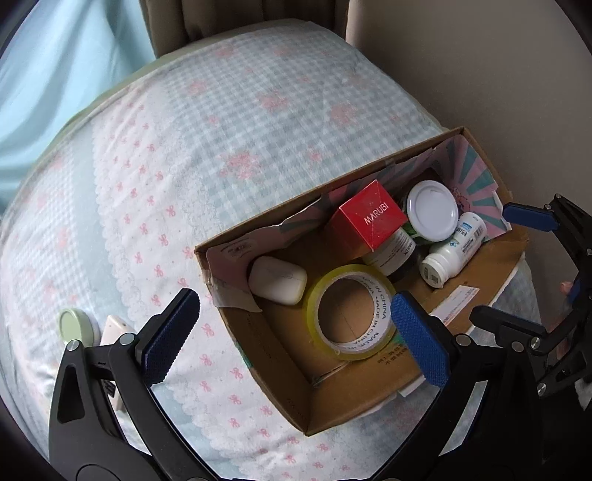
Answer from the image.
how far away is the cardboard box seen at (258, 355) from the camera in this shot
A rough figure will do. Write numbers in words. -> fifteen centimetres
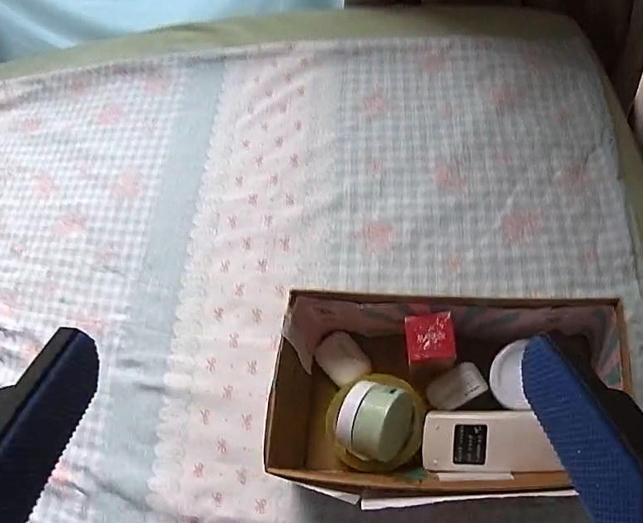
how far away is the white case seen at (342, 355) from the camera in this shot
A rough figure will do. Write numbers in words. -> fifty-two centimetres
